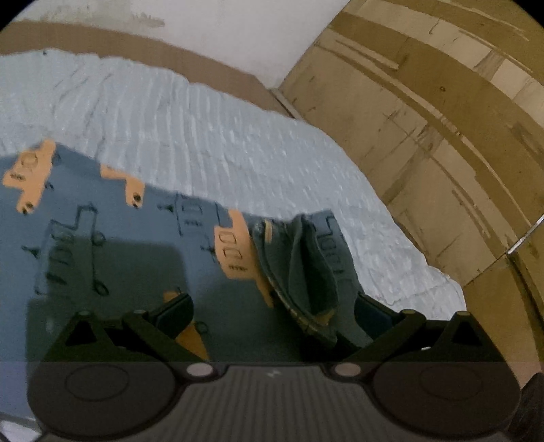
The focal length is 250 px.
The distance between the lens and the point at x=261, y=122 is 479 millimetres.
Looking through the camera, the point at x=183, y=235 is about 194 millimetres away.
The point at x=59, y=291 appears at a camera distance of 104 millimetres.
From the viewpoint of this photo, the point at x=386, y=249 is 424 millimetres away.
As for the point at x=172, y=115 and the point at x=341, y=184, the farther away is the point at x=341, y=184.
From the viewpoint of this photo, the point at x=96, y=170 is 171 millimetres away.
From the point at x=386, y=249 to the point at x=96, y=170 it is 442 millimetres.
